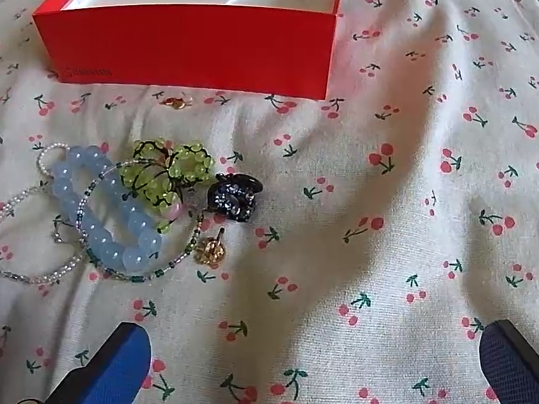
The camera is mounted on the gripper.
Input: If a label said the open red box seen at (x=194, y=43) is shorter than the dark hair clip, would the label be inaccurate?
Output: yes
Input: If the robot must push one through a tight opening, which is the safer choice, the open red box seen at (x=194, y=43) or the dark hair clip?
Output: the dark hair clip
